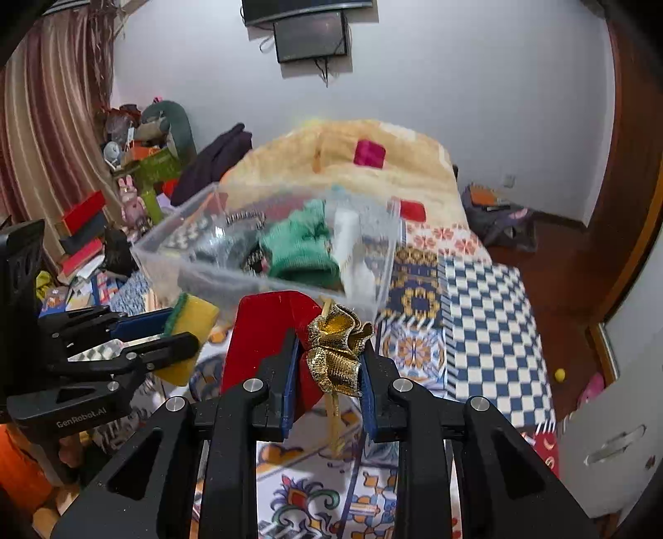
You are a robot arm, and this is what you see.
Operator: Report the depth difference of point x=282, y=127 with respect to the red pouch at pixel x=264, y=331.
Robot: 127.9 cm
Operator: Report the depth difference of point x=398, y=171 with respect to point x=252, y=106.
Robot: -68.9 cm
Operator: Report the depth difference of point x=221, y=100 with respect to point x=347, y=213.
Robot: 106.3 cm
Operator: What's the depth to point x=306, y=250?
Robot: 19.2 cm
